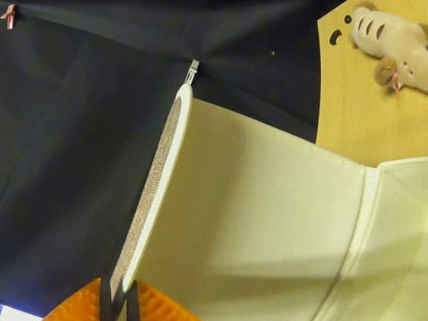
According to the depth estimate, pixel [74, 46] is 33.5 in from the camera.
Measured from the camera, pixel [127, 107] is 33.7 in away.
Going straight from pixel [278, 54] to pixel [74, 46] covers 28.0 in.
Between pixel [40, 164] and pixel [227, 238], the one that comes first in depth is pixel [227, 238].
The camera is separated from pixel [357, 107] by 19.7 in.
